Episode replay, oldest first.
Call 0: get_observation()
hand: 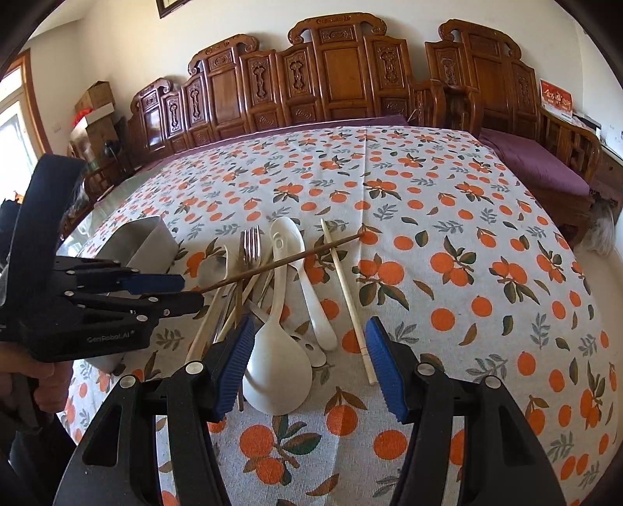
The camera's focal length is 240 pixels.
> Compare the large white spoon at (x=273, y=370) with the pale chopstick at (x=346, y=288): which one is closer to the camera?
The large white spoon.
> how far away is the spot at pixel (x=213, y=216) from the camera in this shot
~345 mm.
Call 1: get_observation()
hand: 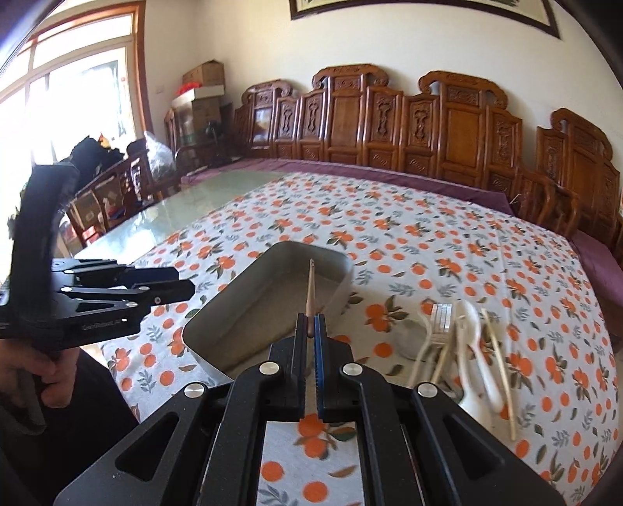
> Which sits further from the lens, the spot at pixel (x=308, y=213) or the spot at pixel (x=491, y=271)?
The spot at pixel (x=308, y=213).
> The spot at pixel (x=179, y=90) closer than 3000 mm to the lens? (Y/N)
Y.
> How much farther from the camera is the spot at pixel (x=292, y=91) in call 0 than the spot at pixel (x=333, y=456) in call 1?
899 mm.
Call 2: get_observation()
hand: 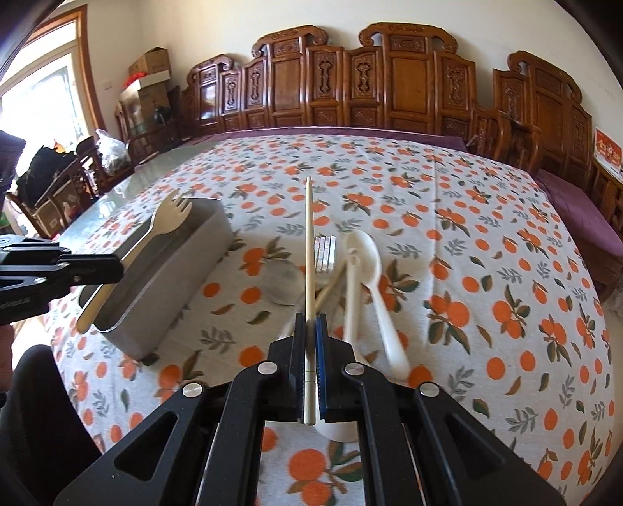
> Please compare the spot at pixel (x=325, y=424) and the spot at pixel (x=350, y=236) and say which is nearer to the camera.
The spot at pixel (x=325, y=424).
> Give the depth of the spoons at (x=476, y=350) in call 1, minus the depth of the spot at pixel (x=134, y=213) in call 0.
-238 mm.
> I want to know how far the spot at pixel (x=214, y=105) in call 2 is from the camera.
~1420 mm.
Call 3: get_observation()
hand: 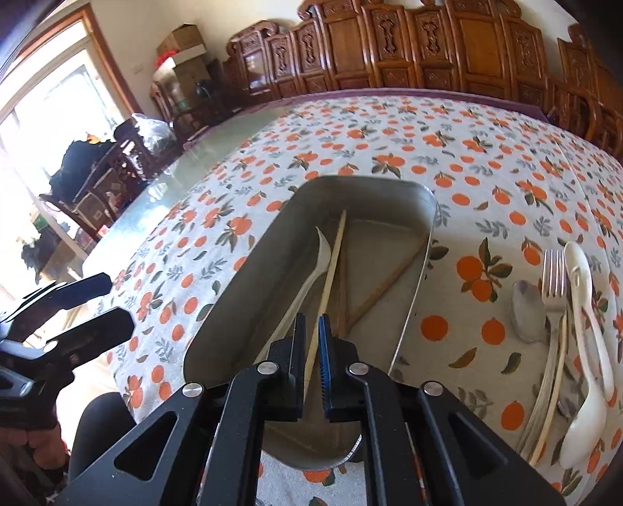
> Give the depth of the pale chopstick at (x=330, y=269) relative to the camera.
~201 mm.
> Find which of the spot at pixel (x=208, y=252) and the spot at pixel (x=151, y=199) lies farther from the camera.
The spot at pixel (x=151, y=199).
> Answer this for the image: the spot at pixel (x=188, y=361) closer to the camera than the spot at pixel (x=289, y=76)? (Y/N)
Y.
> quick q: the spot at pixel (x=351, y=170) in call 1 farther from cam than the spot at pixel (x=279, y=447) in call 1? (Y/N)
Y.
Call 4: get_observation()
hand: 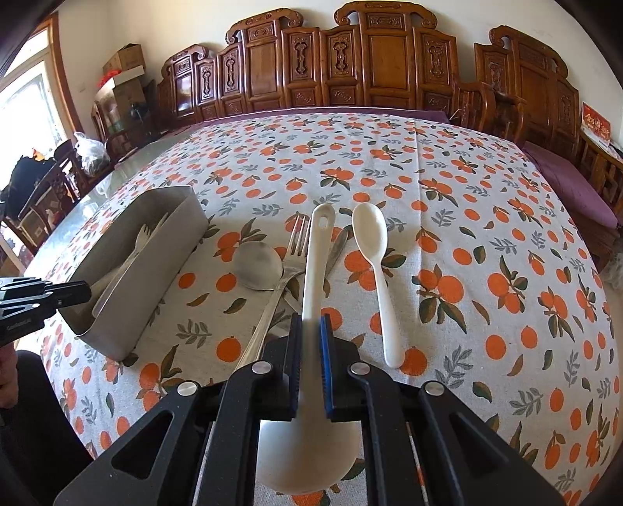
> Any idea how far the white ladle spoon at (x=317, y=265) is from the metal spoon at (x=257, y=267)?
~88 mm.
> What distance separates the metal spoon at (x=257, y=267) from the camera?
~212 mm.
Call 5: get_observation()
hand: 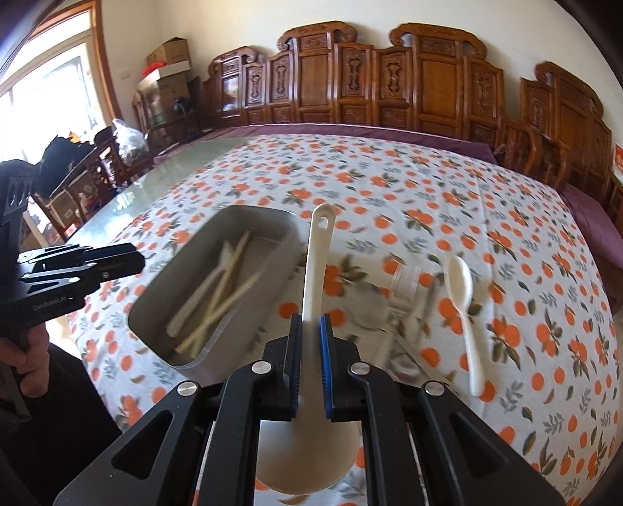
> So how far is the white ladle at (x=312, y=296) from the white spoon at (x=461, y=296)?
~188 mm.
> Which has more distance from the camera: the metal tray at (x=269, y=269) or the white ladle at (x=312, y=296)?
The metal tray.
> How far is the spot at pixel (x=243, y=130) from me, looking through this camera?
~1351 mm.
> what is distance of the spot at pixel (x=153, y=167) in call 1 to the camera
~1515 mm.
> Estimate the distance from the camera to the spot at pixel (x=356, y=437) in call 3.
~125 mm.
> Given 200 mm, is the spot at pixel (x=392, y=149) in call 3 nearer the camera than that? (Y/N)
N.
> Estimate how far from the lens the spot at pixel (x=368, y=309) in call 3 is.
~180 mm.
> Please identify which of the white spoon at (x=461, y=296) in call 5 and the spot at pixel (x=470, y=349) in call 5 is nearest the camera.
The spot at pixel (x=470, y=349) in call 5.
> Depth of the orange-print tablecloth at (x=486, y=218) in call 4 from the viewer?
~228 mm.
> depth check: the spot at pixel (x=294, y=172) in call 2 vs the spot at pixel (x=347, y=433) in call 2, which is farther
The spot at pixel (x=294, y=172) in call 2.
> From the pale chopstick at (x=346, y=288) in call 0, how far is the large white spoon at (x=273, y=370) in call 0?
~94 mm.
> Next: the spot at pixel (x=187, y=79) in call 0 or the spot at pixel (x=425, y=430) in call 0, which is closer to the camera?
The spot at pixel (x=425, y=430) in call 0.
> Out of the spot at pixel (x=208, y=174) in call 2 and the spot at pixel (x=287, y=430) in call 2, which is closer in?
The spot at pixel (x=287, y=430) in call 2.
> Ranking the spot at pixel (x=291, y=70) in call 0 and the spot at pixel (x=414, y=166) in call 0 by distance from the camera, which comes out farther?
The spot at pixel (x=291, y=70) in call 0.
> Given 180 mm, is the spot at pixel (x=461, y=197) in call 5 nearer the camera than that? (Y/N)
N.
